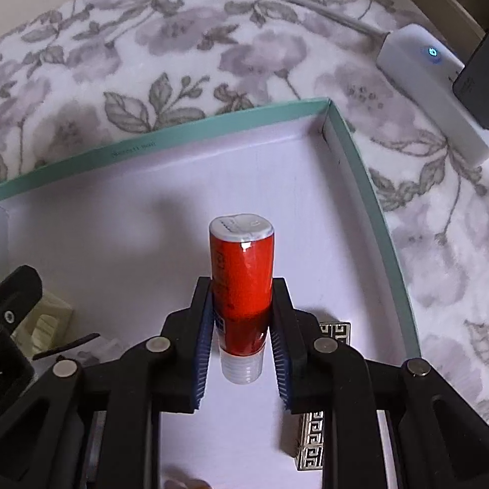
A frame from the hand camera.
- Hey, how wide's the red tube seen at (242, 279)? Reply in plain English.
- It measures about 1.9 cm.
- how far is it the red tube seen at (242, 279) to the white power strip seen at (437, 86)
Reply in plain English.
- Close to 18.9 cm.
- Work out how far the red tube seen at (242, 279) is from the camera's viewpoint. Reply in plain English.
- The depth is 9.4 cm.
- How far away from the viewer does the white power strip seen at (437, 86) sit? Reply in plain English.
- Somewhere near 17.0 cm.
